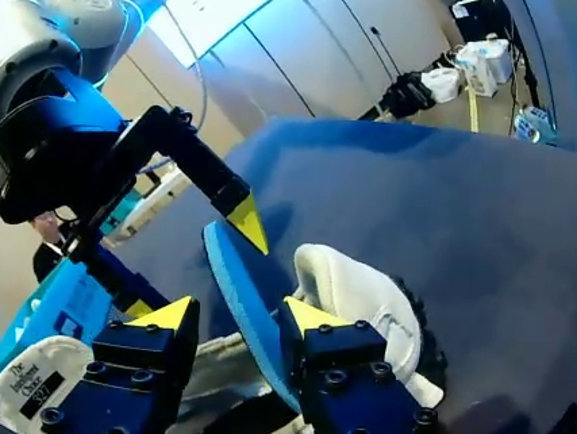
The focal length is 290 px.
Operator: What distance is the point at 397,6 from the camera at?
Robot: ~184.0 centimeters.
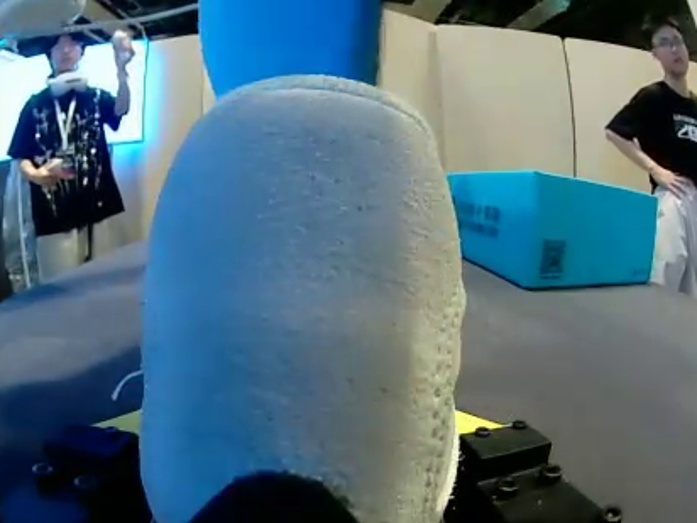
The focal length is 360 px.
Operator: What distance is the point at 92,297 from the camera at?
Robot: ~32.0 centimeters.
